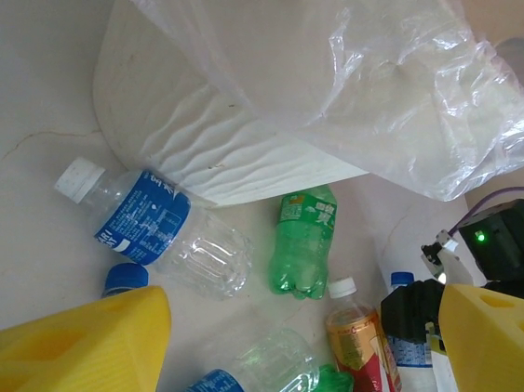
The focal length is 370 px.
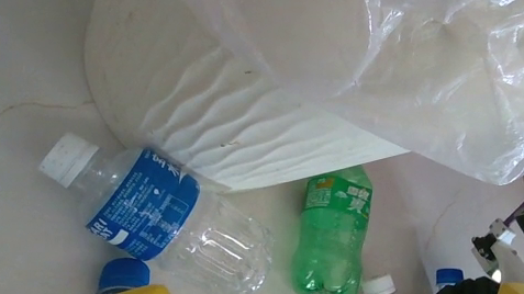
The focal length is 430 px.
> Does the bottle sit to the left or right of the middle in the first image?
Left
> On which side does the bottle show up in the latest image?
Left
